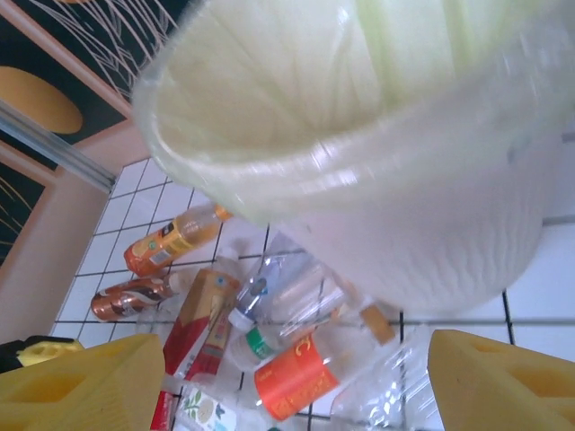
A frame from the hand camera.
The gripper is lined up with the orange label @ column 296, row 377 once it moves 1 cm right and 22 cm down.
The approach-axis offset between the TCP and the orange label @ column 296, row 377 is 18 cm.
